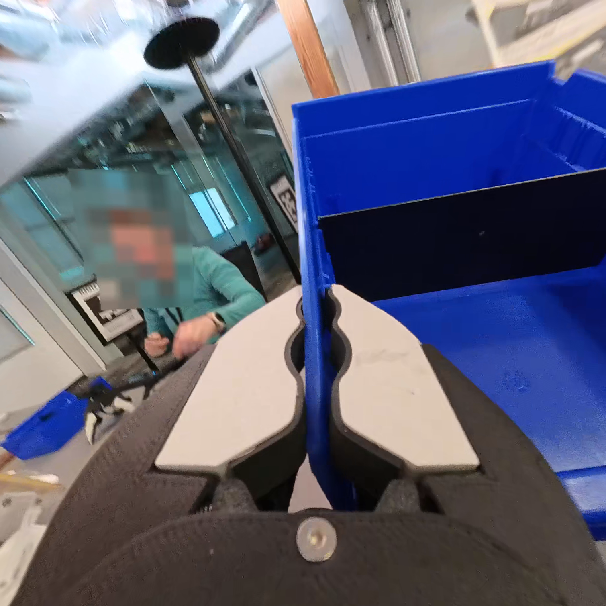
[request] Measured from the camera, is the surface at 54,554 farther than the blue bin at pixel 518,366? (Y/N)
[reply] N
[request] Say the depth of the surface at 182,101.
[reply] 397.1 cm
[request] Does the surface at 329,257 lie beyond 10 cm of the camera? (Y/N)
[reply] Y
